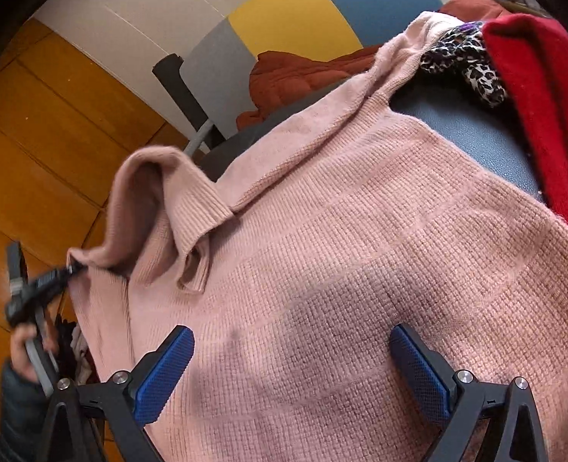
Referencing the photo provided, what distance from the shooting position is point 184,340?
95mm

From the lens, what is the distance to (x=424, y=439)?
5.4 centimetres

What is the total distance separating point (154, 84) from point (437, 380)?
1648 mm

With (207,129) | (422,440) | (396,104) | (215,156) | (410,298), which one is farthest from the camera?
(207,129)

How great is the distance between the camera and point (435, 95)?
0.526 feet

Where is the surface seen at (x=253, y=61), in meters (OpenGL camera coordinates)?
(-0.115, 0.637, -0.711)

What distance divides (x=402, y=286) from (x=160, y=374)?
0.369ft

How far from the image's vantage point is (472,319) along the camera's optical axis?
7.2 centimetres

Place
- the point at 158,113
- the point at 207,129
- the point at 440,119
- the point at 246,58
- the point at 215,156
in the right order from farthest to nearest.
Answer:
the point at 158,113
the point at 207,129
the point at 246,58
the point at 215,156
the point at 440,119

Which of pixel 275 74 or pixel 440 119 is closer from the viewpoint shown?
pixel 440 119

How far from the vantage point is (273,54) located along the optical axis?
545 mm

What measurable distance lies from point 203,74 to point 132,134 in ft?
2.084

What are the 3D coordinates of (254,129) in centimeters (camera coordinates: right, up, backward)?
(-5.2, 17.8, -38.4)

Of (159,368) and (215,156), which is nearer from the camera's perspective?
(159,368)

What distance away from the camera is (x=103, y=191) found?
36.80 inches

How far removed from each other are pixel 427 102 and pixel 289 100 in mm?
388

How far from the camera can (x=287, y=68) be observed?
53.3 centimetres

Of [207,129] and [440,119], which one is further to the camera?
[207,129]

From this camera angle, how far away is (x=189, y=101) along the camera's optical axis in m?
1.002

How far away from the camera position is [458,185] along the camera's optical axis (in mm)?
106

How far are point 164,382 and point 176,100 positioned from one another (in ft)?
4.365

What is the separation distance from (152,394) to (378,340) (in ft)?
0.319

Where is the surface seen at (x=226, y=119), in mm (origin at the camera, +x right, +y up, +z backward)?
(-257, 499, -947)
